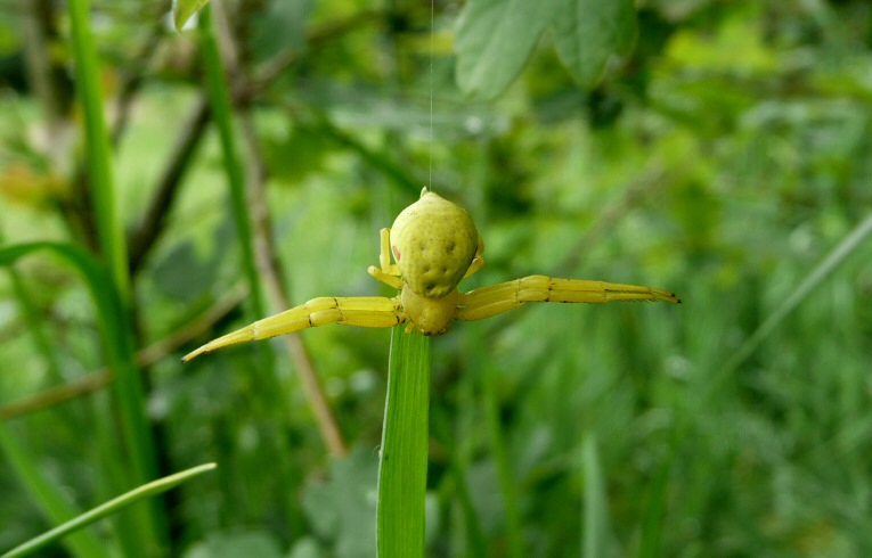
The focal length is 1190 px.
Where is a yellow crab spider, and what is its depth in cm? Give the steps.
Position in the image: (432, 284)
Endpoints: (182, 359), (671, 294)
Size in the image = √((671 - 182)² + (359 - 294)²) = 493 px
Real size ≈ 3.1 cm
Distance = focal length × real size / size in the image = 1190 × 3.1 / 493 = 7.5 cm
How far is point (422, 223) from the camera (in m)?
0.072
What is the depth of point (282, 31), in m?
0.108
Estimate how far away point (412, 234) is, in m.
0.073
